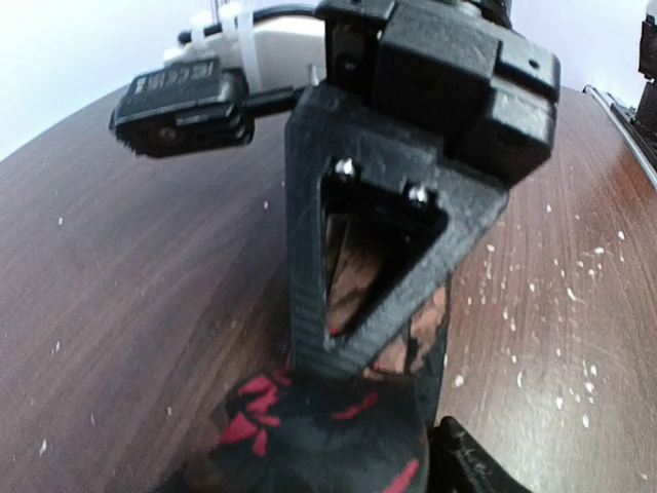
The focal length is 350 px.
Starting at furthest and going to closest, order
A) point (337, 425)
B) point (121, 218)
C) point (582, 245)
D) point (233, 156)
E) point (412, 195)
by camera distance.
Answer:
point (233, 156) → point (121, 218) → point (582, 245) → point (412, 195) → point (337, 425)

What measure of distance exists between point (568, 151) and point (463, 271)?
0.19 meters

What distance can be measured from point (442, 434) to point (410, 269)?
0.149 ft

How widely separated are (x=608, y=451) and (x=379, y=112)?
0.14 meters

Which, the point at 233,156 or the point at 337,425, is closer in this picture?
the point at 337,425

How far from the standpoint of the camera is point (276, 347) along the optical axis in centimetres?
12.3

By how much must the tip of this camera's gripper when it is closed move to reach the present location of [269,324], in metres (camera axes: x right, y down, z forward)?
(-0.027, -0.027, 0.038)

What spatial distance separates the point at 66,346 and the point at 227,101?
126 mm

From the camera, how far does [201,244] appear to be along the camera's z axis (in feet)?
0.54

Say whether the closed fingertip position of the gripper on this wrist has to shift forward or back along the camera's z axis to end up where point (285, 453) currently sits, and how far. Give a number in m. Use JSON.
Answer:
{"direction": "back", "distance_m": 0.039}

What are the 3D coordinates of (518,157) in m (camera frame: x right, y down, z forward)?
(0.045, -0.024, 0.075)

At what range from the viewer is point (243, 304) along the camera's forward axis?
137 millimetres

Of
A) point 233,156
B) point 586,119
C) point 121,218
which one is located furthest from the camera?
point 586,119

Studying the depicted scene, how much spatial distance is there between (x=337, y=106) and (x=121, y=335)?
123 millimetres

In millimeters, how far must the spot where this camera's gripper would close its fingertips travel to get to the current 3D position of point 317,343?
30

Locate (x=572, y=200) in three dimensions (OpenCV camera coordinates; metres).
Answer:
(0.153, -0.037, 0.188)

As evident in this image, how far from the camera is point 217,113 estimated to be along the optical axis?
0.335ft

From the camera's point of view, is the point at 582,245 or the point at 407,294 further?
the point at 582,245

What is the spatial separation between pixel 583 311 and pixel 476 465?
0.345 ft

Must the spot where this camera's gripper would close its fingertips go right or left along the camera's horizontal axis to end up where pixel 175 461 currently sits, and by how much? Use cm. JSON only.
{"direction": "left", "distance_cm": 5.4}

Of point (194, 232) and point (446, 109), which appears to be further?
point (194, 232)

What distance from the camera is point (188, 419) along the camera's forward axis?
0.10m

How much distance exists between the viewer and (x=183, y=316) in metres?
0.13

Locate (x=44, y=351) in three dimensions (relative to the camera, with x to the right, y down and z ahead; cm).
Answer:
(-13.5, 4.4, 11.6)

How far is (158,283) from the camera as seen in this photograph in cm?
14.5

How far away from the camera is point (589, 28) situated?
371mm

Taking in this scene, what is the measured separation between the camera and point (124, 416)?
0.10 metres
